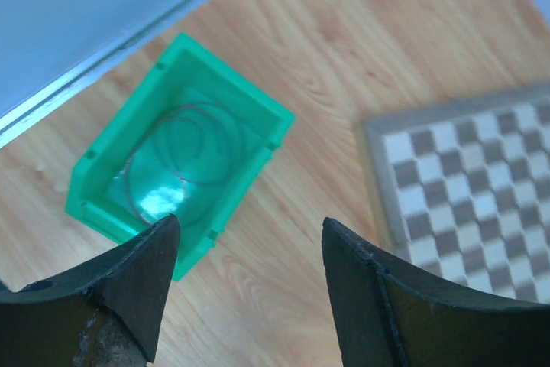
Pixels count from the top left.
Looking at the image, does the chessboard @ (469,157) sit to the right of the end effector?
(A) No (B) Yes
B
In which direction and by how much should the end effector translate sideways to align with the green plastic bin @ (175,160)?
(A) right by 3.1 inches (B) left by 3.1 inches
B
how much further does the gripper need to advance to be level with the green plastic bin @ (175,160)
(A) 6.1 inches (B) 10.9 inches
A
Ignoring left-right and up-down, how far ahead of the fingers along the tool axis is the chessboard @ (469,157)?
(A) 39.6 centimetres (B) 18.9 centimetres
B
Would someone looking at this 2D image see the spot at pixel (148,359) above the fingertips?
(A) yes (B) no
B
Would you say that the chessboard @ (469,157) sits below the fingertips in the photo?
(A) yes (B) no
B
